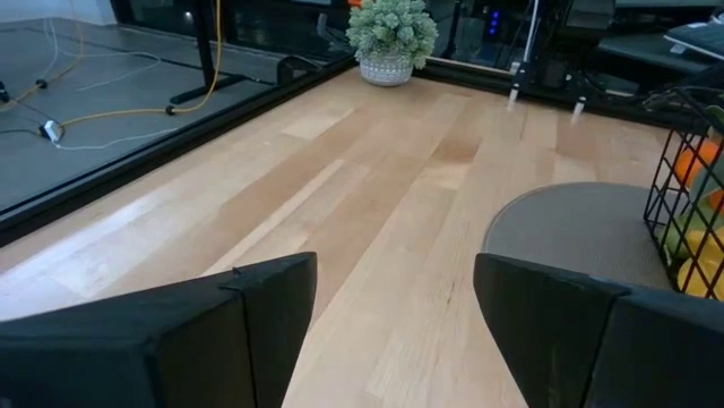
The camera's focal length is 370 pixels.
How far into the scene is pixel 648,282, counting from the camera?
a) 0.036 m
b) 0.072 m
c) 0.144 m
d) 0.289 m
d
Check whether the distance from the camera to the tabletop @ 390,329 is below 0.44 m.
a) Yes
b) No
a
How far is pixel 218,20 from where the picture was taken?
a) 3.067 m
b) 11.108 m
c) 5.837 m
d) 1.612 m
a
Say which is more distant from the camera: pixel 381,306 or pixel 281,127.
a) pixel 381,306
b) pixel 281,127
b
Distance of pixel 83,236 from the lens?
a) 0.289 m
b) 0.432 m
a
